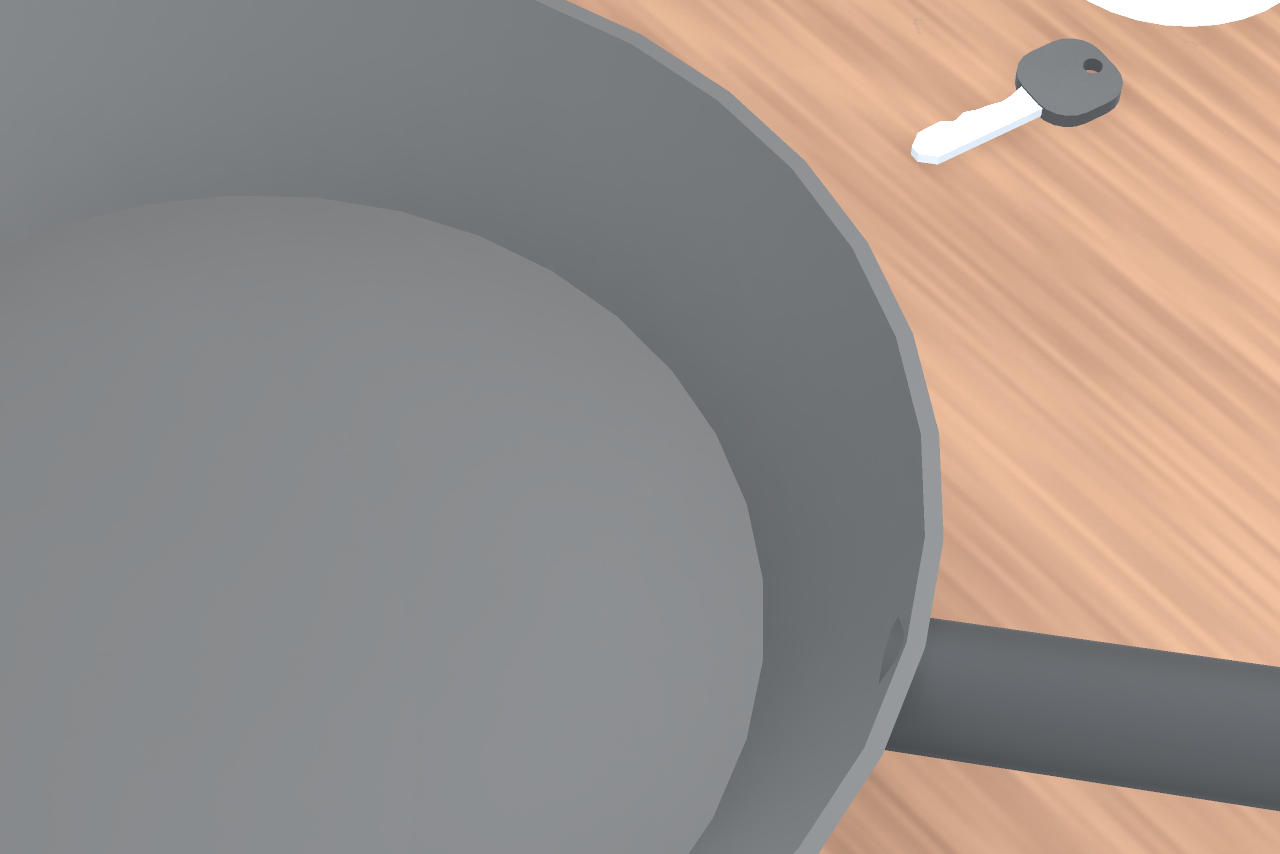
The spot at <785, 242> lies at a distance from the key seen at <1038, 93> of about 9 centimetres.
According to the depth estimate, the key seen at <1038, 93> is 61 centimetres from the camera.
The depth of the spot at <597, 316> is 57 centimetres.
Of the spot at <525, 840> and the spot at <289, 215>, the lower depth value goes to the spot at <525, 840>.
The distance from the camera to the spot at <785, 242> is 54 centimetres.
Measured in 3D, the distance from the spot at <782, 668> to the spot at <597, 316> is 9 centimetres.
